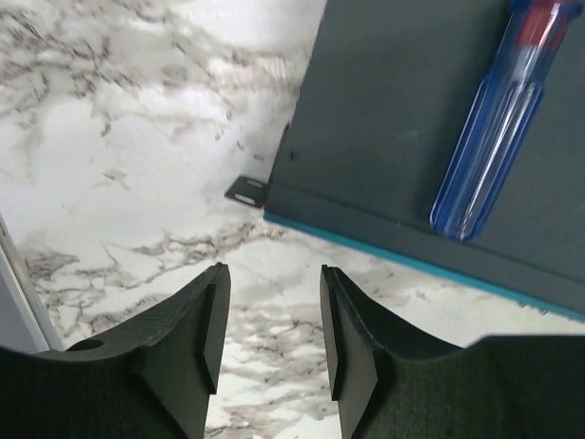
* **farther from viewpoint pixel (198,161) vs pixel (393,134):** pixel (198,161)
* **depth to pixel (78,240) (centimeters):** 24.3
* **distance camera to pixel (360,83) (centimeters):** 16.0
